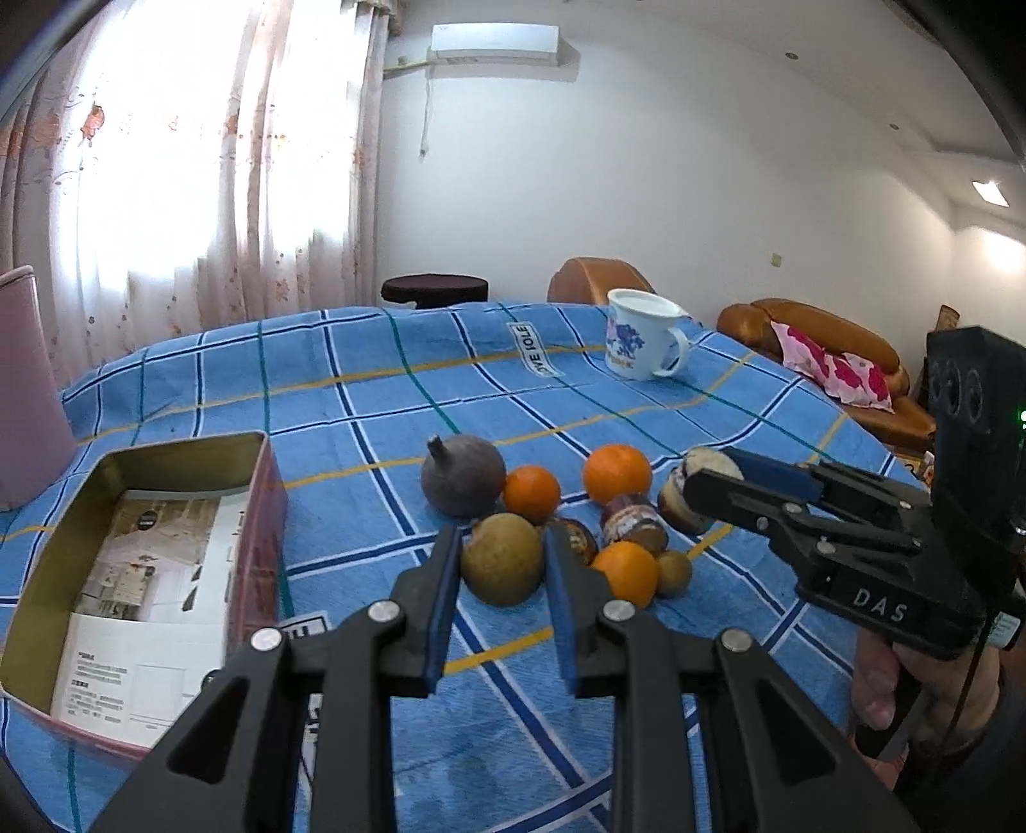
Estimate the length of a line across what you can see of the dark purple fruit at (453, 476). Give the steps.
Real size ≈ 4.9 cm
Opposite edges: (420, 470), (504, 485)
Apparent size = √((504 − 420)² + (485 − 470)²) = 85 px
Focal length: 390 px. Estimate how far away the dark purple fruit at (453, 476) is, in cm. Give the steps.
Depth = focal length × real size ÷ apparent size = 390 × 4.9 ÷ 85 = 22.5 cm
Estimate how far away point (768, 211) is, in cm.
195.3
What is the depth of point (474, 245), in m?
2.301
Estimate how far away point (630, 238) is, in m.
2.213
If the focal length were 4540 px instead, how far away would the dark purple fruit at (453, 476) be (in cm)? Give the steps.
Depth = focal length × real size ÷ apparent size = 4540 × 4.9 ÷ 85 = 261.7 cm
